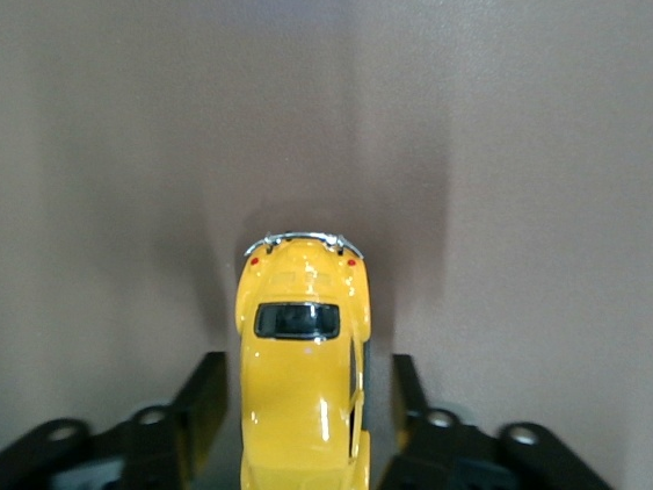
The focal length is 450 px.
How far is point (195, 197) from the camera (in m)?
0.157
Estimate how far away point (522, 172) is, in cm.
15.3
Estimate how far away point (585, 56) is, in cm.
14.7
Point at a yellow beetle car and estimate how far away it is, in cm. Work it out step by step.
Location: (304, 328)
Edge pixels: (241, 361), (363, 361)
Size in the image = 363 − 241 = 122 px
Physical size ≈ 3.7 cm
Distance from the camera = focal length × physical size ÷ size in the image = 450 × 3.7 ÷ 122 = 13.6 cm
